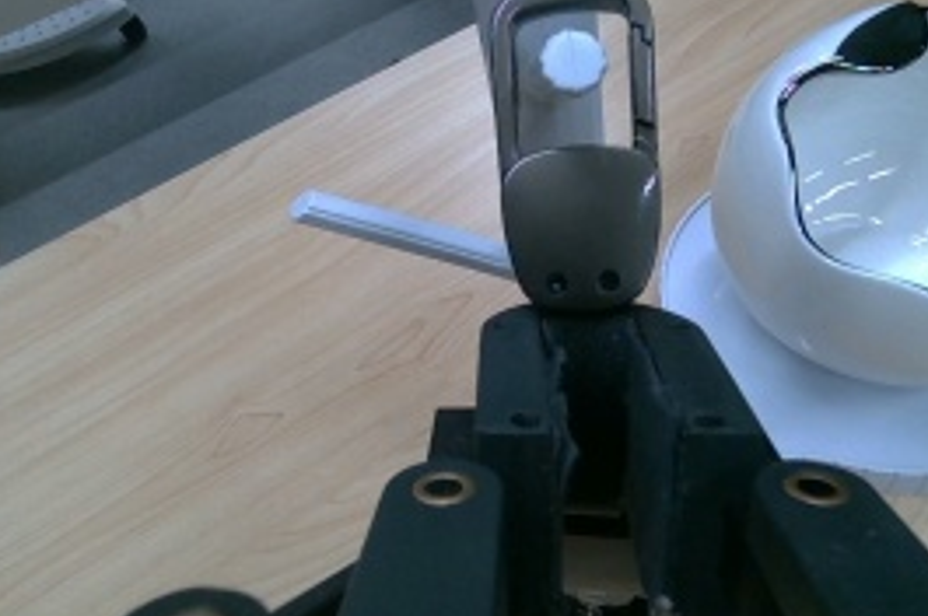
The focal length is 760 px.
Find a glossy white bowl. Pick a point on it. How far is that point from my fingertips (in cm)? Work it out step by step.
Where the fingertips would meet: at (572, 376), depth: about 11.4 cm
Glossy white bowl: at (926, 190), depth: about 30.3 cm
Forward = object depth - fingertip depth = 30.3 - 11.4 = 18.9 cm
Right of the fingertips: about 15.8 cm
Down from the fingertips: about -6.2 cm
Straight-line distance = sqrt(forward^2 + right^2 + down^2) = sqrt(18.9^2 + 15.8^2 + (-6.2)^2) = 25.4 cm
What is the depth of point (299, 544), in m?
0.284
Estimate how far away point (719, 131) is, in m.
0.399
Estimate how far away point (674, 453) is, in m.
0.080
